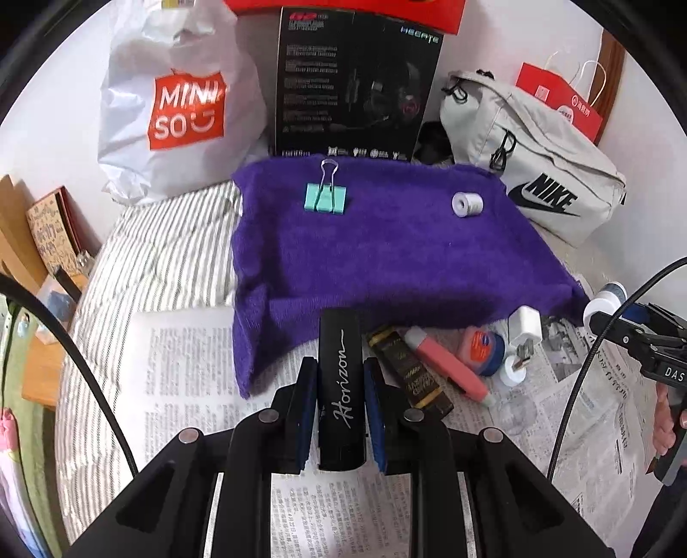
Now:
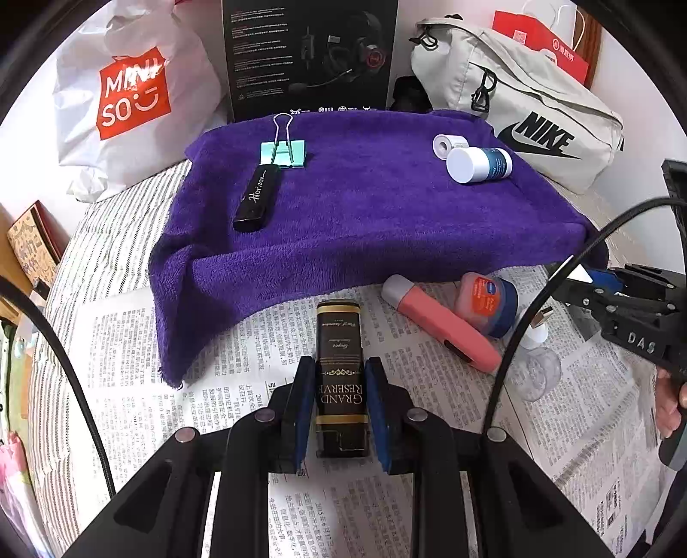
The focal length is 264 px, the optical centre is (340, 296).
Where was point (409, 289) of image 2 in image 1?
[424, 339]
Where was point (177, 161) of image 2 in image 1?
[219, 181]
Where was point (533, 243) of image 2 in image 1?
[524, 302]
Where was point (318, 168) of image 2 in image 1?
[355, 216]
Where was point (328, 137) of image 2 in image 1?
[363, 183]
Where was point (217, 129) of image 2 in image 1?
[265, 162]
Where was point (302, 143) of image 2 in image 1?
[343, 190]
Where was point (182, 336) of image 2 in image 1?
[257, 360]
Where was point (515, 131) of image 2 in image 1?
[525, 190]
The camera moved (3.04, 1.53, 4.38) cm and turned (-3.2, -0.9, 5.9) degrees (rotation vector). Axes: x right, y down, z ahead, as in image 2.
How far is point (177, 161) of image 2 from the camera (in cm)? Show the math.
Same point in image 1: (219, 181)
Lens distortion: too large to triangulate
Estimated depth ~ 24.2 cm
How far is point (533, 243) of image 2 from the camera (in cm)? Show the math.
Same point in image 1: (524, 302)
Lens distortion: too large to triangulate
Estimated depth ~ 14.6 cm
